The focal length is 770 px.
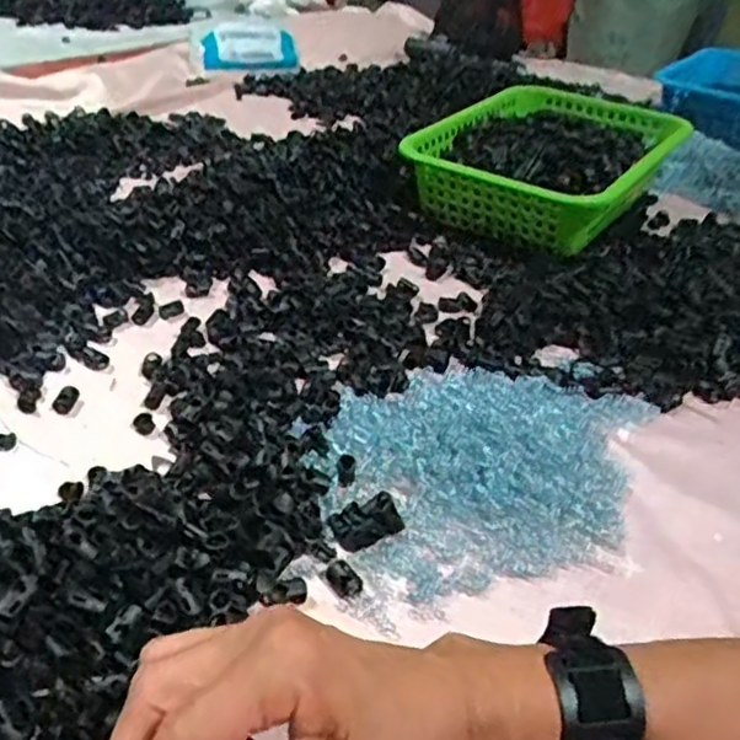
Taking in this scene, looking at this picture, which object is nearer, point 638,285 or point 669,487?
point 669,487

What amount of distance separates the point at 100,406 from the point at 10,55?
826 millimetres

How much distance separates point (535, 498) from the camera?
0.47 m

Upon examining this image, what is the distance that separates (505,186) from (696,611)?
400mm

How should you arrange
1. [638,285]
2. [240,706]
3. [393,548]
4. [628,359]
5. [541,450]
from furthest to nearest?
[638,285] → [628,359] → [541,450] → [393,548] → [240,706]

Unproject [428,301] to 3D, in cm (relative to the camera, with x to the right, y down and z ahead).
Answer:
(5.0, -5.8, 65.9)

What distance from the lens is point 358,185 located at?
2.525 ft

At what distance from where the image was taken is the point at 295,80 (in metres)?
1.09

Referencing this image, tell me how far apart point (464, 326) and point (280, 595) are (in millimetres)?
292

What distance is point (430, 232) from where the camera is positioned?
0.75 meters

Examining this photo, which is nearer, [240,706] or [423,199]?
[240,706]

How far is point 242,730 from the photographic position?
25.6 centimetres

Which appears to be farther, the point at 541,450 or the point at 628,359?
the point at 628,359

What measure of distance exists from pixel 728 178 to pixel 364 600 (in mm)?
718

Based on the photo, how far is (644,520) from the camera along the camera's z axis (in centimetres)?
46.9

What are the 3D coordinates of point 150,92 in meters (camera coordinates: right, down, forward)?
(-0.293, -0.370, 1.034)

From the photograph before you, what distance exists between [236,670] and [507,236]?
0.54m

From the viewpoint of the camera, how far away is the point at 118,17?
132.1cm

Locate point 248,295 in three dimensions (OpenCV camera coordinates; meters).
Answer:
(-0.099, -0.061, 0.633)

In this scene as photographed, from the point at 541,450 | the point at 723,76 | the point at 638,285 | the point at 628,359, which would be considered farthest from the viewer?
the point at 723,76

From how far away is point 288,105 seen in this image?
1.04 m

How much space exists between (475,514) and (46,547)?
23.6cm

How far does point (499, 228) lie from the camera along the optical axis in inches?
28.20
